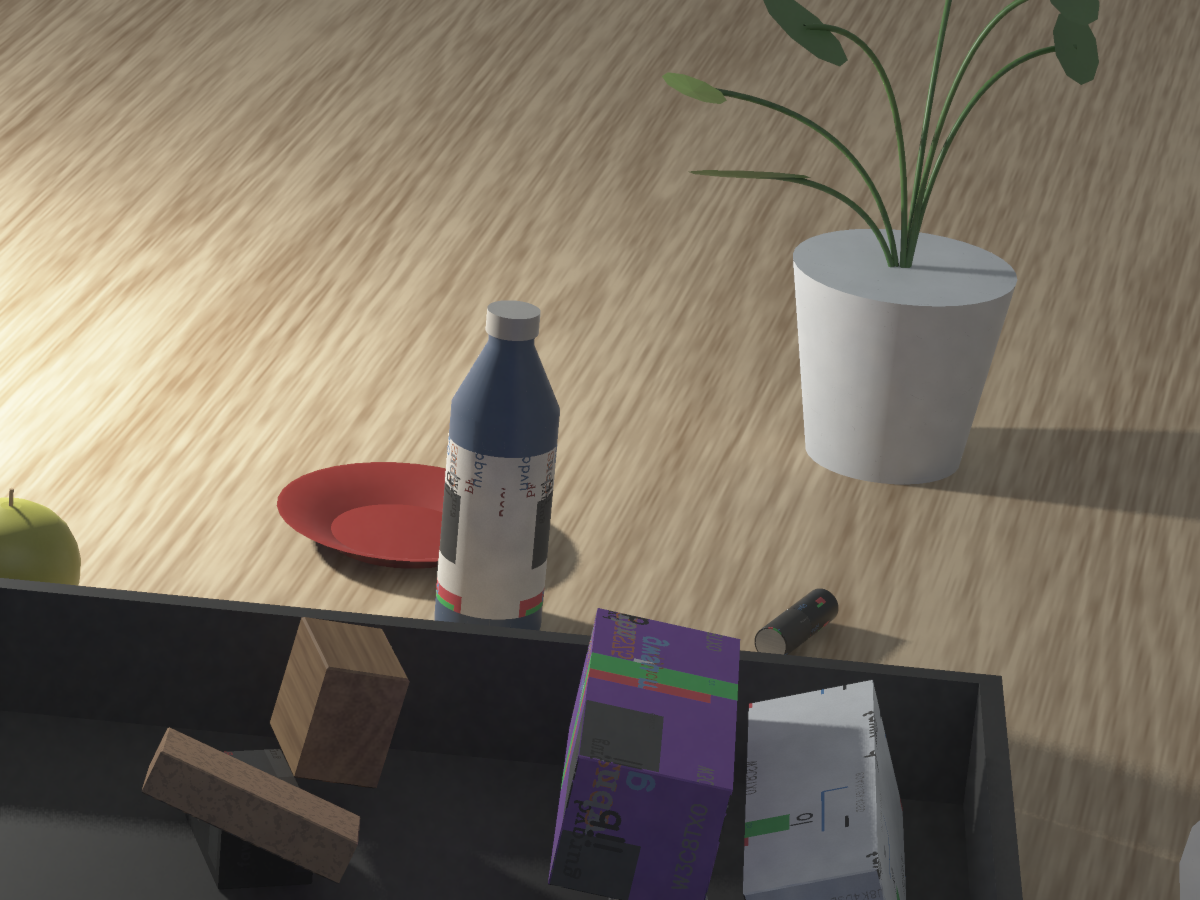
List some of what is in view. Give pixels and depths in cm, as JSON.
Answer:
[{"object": "battery", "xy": [797, 623], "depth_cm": 254.8}, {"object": "plate", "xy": [371, 511], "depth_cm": 268.4}]

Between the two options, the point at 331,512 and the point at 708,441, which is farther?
the point at 708,441

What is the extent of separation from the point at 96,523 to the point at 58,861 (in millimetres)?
440

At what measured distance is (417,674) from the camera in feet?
7.773

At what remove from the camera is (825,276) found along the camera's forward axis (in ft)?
9.109

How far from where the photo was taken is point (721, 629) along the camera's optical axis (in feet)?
8.454

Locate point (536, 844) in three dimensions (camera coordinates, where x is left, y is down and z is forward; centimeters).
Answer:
(3.3, 20.4, 229.7)

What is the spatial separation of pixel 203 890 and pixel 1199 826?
1.624 feet

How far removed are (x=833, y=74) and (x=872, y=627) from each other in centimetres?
110.6

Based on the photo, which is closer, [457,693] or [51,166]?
[457,693]

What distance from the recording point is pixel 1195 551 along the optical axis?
9.018ft

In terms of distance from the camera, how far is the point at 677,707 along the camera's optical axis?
218.6 cm

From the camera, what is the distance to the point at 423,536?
2.655 meters

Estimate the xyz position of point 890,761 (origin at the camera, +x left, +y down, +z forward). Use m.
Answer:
(-0.151, 0.162, 2.310)

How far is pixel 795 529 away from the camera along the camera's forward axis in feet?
8.943

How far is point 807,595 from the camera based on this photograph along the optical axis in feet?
8.476

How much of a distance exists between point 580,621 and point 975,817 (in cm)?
35.3

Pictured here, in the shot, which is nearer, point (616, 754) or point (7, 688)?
point (616, 754)
